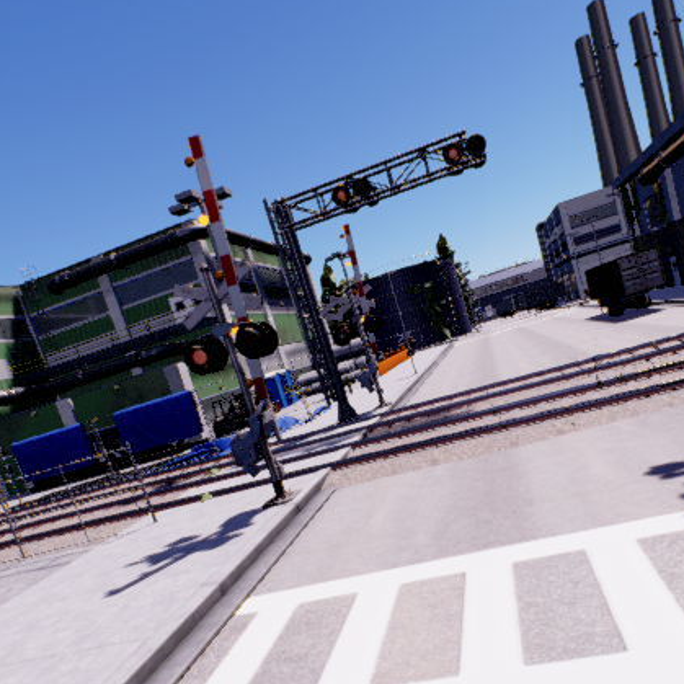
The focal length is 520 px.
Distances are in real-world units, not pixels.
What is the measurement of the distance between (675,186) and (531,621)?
141ft

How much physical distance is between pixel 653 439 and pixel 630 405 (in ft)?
7.97

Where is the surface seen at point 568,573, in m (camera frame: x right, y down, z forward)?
(2.43, 2.49, 5.10)

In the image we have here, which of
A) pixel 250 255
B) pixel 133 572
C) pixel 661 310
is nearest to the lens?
pixel 133 572

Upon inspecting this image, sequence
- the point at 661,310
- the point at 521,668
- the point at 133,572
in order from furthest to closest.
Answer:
the point at 661,310, the point at 133,572, the point at 521,668

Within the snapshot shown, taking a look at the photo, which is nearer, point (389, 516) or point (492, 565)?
point (492, 565)

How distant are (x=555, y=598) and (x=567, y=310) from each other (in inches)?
2451

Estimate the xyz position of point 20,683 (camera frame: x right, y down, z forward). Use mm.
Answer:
(-3868, 4155, 6173)

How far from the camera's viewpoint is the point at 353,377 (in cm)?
4533

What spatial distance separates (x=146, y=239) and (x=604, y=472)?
39731mm

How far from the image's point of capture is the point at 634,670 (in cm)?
349

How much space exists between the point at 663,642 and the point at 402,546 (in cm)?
401

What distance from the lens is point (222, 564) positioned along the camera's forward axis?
8193 mm

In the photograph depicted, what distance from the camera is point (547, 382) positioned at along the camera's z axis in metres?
15.6

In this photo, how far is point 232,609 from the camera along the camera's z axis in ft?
22.3

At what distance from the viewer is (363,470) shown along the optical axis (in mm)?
12084

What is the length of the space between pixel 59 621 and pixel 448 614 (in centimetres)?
632

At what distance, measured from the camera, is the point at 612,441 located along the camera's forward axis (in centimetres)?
892

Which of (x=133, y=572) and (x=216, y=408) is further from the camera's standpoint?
(x=216, y=408)

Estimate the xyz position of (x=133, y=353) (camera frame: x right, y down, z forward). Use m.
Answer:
(-15.95, 1.30, 42.31)

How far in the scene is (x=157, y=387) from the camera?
32990 mm

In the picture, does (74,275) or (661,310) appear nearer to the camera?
(661,310)

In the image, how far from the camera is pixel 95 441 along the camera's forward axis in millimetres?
34491
